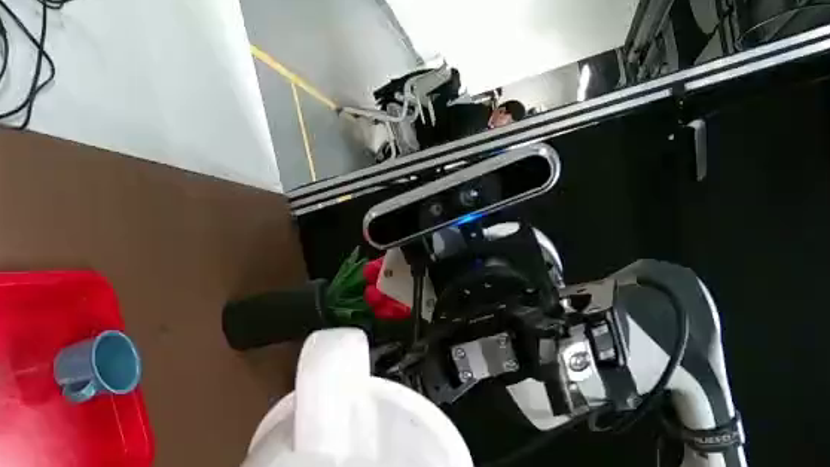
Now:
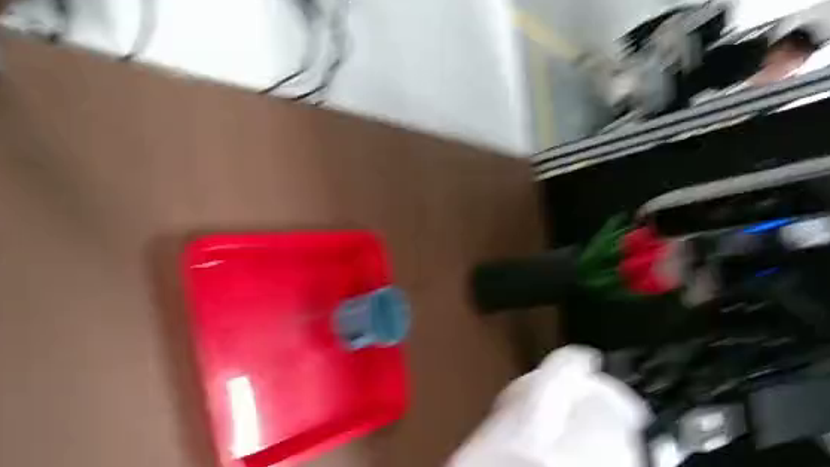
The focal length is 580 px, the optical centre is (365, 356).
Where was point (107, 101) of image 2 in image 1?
out of view
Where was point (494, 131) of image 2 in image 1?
[243, 167]
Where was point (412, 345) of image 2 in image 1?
[162, 390]
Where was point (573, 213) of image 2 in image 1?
[330, 247]
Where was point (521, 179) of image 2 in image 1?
[278, 215]
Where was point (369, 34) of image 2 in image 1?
[86, 59]
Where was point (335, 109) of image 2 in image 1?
[43, 134]
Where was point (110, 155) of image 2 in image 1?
out of view
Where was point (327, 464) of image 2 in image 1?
out of view
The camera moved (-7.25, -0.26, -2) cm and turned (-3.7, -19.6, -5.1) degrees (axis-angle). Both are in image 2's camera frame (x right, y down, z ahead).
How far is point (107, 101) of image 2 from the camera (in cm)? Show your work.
In image 1: out of view, so can't triangulate
Depth ~ 54.4 cm
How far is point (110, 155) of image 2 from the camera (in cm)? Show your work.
In image 1: out of view, so can't triangulate
Depth ~ 54.2 cm
